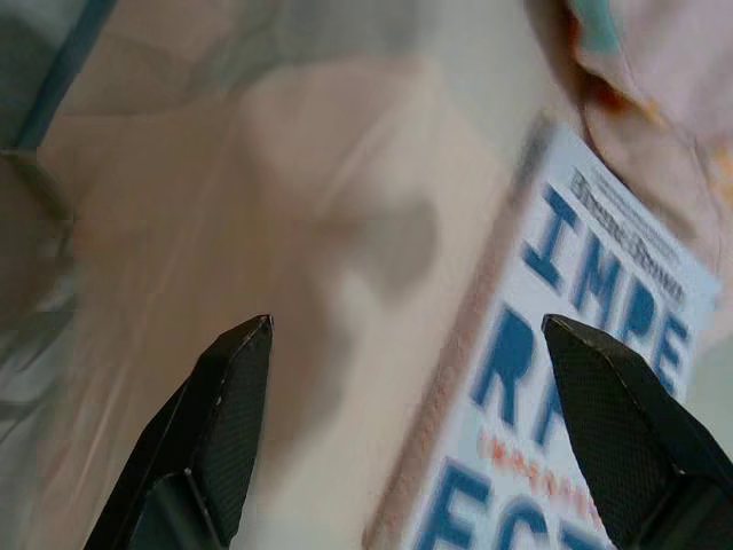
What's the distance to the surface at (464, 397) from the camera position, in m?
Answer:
0.180
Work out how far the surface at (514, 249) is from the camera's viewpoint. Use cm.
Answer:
20.0
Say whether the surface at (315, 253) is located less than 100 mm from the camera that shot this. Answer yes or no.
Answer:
no
